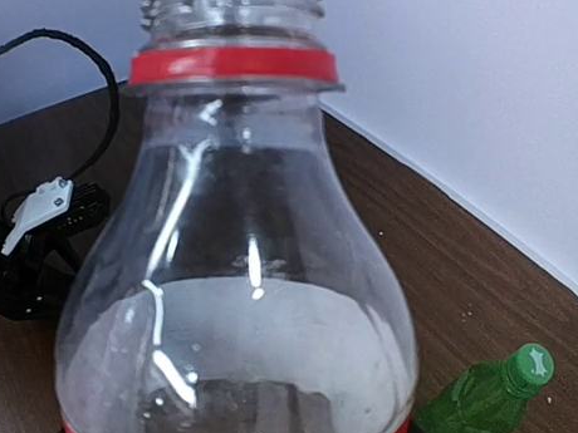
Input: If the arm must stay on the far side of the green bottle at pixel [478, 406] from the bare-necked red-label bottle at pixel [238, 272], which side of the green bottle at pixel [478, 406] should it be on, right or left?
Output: right
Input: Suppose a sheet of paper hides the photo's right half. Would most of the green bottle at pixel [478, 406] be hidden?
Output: yes
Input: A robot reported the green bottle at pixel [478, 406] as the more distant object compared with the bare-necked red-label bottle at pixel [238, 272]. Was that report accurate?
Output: yes
